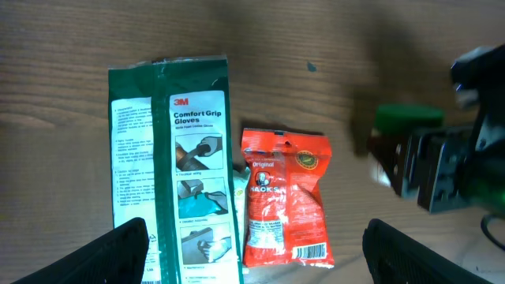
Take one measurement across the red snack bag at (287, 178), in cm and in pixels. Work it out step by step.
Actual span ≈ 15.5 cm
Edge pixels: (286, 131), (289, 262)
Span in the image = sqrt((289 - 286)^2 + (262 - 131)^2) = 131 px
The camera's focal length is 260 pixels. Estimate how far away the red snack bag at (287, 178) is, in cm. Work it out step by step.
Depth = focal length * actual span / span in the image = 260 * 15.5 / 131 = 30.8 cm
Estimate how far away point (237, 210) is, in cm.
27.9
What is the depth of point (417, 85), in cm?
38.4
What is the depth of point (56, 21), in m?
0.292
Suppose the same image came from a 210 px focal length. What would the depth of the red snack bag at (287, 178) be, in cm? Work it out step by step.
Depth = focal length * actual span / span in the image = 210 * 15.5 / 131 = 24.8 cm
